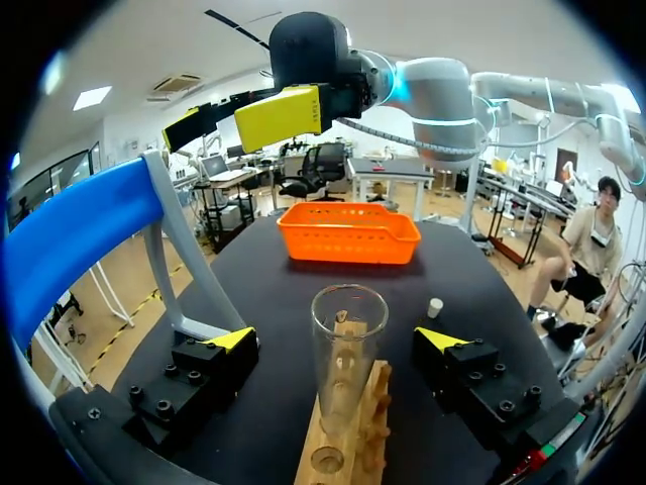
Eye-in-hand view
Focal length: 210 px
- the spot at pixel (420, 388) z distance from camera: 20.6 cm
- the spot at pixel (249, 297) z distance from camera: 36.1 cm
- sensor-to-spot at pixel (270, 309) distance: 33.5 cm
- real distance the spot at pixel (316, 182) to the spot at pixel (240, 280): 214.9 cm
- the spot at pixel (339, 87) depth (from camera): 10.1 cm
